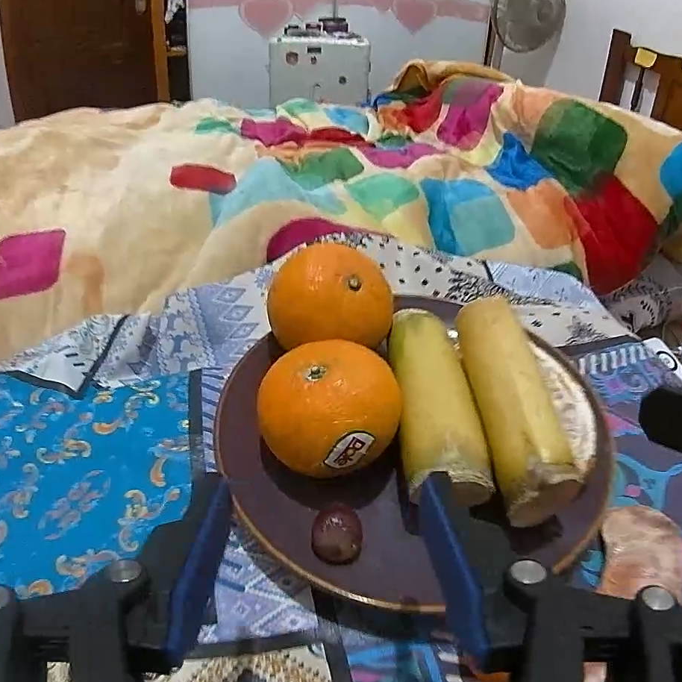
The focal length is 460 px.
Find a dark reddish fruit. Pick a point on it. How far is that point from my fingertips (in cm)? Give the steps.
Where the fingertips would meet: at (327, 486), depth ≈ 13.1 cm
Dark reddish fruit: at (336, 537), depth ≈ 16.4 cm
Forward = object depth - fingertip depth = 16.4 - 13.1 = 3.3 cm
Right of the fingertips ≈ 0.3 cm
Down from the fingertips ≈ 2.9 cm
Total distance = sqrt(forward^2 + right^2 + down^2) = sqrt(3.3^2 + 0.3^2 + 2.9^2) = 4.4 cm
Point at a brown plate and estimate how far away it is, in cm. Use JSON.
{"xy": [278, 504], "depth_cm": 18.8}
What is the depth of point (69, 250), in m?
0.409
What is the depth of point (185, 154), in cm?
57.9
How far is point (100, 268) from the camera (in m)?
0.405
